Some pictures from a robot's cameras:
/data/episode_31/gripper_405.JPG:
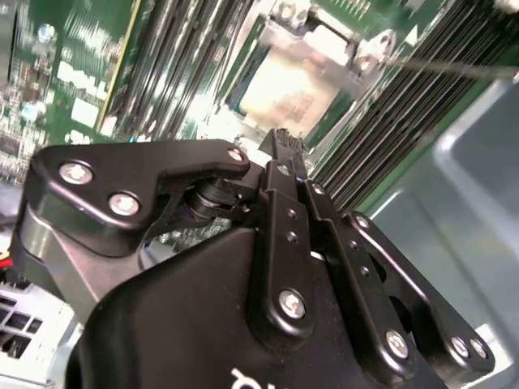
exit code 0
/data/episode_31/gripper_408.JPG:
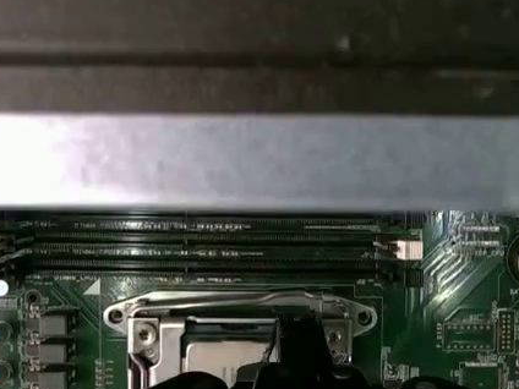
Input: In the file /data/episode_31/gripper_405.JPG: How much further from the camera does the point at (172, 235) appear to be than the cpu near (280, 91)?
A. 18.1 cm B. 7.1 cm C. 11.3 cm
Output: B.
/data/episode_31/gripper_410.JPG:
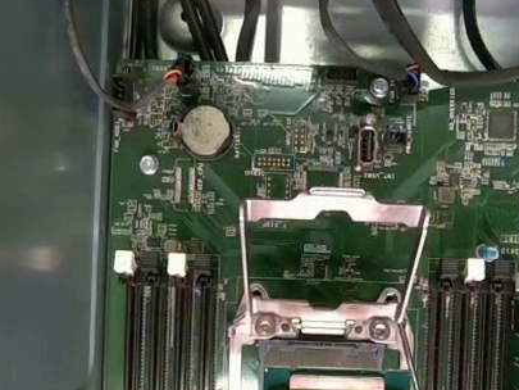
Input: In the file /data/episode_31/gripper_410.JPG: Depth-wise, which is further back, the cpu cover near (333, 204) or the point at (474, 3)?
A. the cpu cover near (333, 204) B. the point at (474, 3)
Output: B.
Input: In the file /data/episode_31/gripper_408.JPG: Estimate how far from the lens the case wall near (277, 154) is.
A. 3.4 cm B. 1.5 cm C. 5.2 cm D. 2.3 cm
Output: A.
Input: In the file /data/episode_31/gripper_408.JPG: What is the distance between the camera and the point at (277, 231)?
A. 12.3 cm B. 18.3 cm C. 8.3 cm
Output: B.
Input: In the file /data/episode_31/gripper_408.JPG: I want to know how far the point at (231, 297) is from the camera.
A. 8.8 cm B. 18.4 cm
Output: B.
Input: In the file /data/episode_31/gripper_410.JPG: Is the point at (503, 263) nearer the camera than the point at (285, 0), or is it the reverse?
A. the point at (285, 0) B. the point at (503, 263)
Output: B.
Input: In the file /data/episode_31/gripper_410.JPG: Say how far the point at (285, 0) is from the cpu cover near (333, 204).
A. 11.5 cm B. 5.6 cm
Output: A.
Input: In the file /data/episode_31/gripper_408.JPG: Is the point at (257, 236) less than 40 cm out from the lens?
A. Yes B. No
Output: A.
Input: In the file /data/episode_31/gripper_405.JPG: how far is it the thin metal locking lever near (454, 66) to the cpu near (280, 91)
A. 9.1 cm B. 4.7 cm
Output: A.
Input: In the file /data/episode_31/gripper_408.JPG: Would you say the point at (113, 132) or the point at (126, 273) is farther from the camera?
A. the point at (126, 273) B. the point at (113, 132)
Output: A.
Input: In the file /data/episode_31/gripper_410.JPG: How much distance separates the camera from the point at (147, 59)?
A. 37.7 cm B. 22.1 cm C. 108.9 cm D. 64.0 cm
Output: B.
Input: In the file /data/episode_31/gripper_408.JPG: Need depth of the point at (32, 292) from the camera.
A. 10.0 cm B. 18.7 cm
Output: B.
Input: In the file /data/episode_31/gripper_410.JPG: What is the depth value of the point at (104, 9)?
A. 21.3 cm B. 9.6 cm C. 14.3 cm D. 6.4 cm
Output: A.
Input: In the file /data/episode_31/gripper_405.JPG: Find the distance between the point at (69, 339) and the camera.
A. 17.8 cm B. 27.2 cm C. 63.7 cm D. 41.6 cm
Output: A.
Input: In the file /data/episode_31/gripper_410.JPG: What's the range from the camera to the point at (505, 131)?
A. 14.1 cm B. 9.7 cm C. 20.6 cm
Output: C.
